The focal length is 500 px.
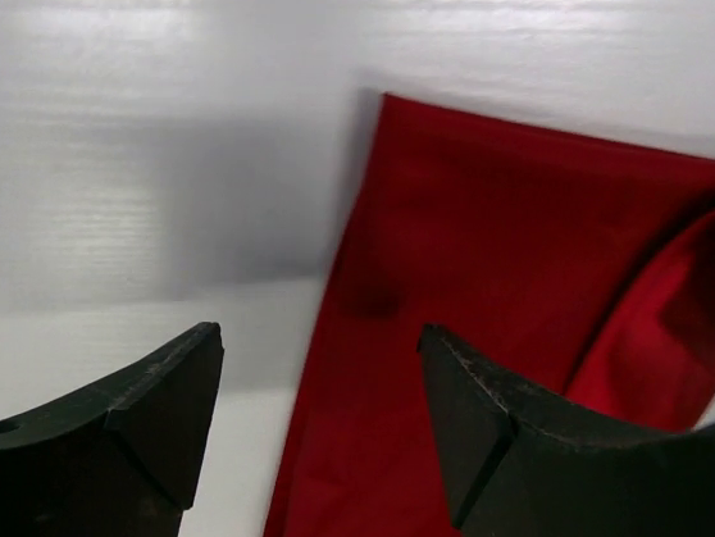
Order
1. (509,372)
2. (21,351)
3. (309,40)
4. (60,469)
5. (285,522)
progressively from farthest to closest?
(285,522)
(21,351)
(309,40)
(509,372)
(60,469)

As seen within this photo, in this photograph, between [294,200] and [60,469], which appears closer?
[60,469]

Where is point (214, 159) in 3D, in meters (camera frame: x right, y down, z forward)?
(-0.041, -0.031, 0.143)

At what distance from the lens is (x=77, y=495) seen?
0.067 metres

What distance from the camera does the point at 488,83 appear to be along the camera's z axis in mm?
147

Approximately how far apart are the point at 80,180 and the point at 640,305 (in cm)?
19.3

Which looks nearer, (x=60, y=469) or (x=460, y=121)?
(x=60, y=469)

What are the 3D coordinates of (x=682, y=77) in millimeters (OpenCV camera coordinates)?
(99, -58, 156)

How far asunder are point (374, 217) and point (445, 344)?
53mm

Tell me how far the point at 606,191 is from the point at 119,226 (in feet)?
0.503

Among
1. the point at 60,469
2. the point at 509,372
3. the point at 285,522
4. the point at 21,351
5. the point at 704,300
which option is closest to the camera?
the point at 60,469

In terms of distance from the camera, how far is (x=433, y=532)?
22.7cm

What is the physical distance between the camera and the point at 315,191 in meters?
0.153

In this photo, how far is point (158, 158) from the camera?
0.458 ft

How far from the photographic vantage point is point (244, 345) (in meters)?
0.174

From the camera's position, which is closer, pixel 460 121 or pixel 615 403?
pixel 460 121

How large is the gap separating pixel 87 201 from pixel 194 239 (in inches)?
1.24

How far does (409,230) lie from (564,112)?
0.193 feet

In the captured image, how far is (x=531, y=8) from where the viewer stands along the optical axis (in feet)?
0.456

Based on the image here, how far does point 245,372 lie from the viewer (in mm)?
180

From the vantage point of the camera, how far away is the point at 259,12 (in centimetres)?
12.7

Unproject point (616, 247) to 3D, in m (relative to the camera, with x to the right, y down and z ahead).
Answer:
(0.090, -0.007, 0.175)

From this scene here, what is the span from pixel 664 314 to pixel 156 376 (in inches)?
7.15
